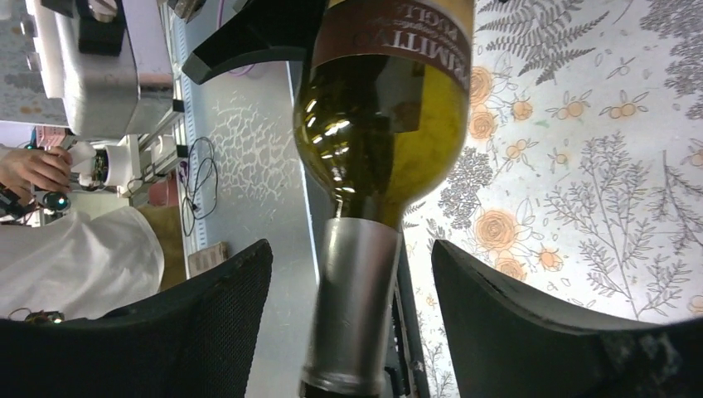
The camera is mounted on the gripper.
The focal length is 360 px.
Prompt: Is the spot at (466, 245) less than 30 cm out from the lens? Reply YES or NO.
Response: NO

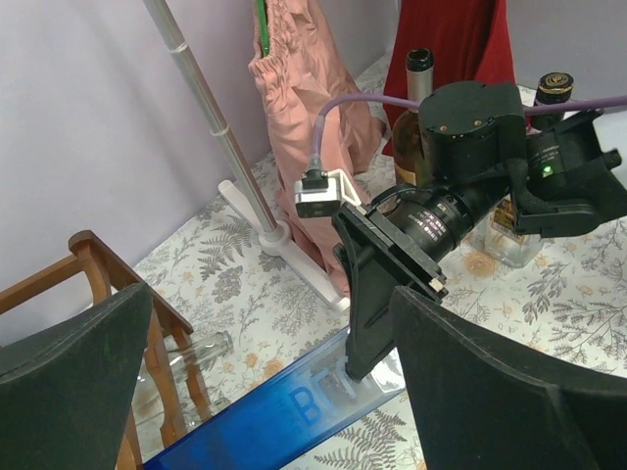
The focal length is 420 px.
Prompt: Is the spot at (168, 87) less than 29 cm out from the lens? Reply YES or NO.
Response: NO

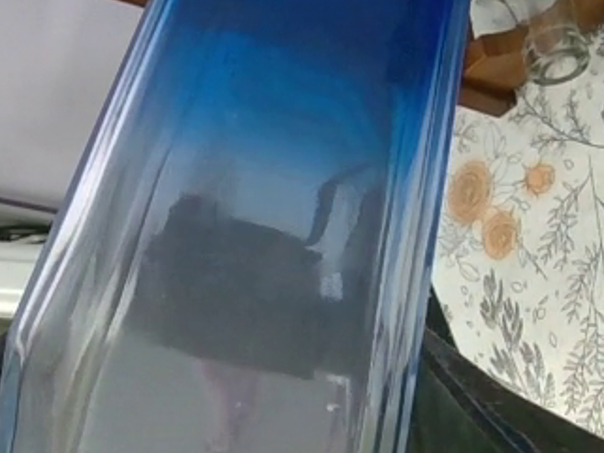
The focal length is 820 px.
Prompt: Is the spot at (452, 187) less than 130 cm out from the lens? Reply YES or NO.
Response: YES

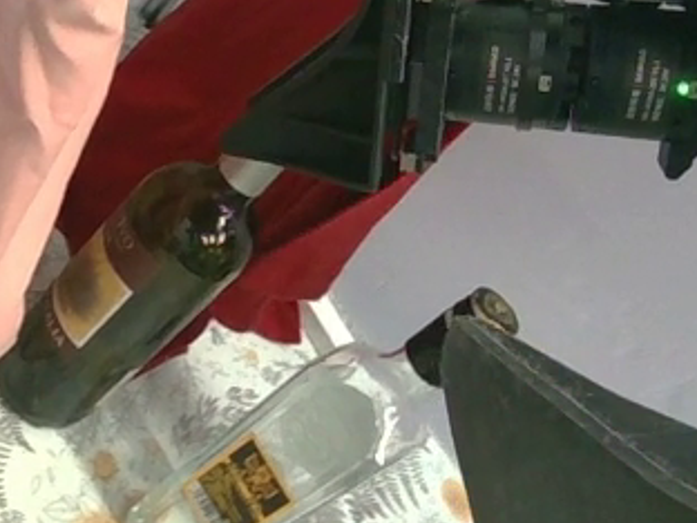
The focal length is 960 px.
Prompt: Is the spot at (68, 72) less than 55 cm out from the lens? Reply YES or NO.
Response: YES

